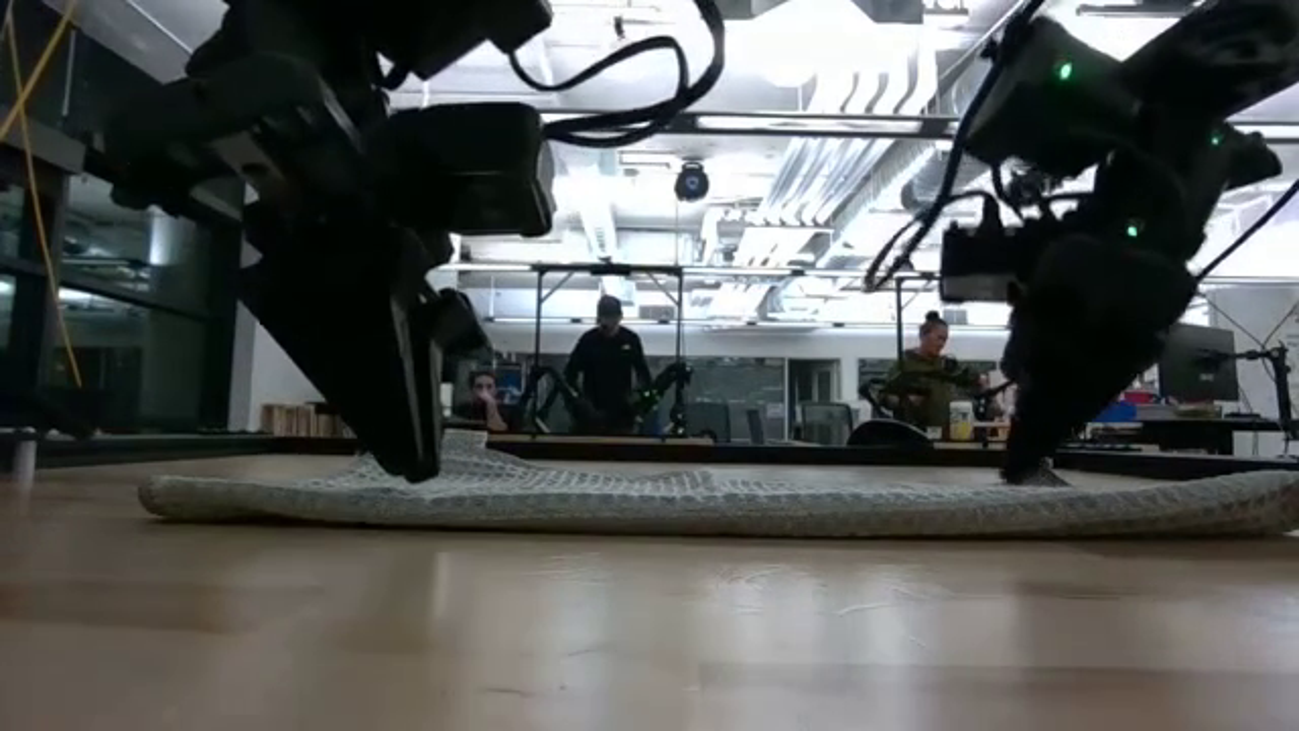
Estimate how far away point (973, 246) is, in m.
0.352
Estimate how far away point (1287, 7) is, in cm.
33.3
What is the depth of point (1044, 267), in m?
0.283
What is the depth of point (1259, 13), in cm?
33.0
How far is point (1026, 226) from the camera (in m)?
0.348
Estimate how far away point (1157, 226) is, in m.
0.328
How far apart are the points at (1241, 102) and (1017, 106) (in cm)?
12.5
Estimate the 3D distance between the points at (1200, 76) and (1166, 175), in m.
0.063
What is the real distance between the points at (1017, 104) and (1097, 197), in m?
0.068
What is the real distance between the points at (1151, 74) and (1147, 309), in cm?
12.7
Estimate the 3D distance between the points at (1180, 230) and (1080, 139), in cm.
6.5
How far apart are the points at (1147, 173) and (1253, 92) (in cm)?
6.9
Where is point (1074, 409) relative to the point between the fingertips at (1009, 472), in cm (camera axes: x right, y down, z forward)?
2.2, -3.4, -1.8
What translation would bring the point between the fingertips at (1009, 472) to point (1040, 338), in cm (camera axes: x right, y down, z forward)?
0.6, -7.0, -1.7
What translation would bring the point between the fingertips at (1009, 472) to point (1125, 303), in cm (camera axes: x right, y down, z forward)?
4.4, -8.7, -2.3
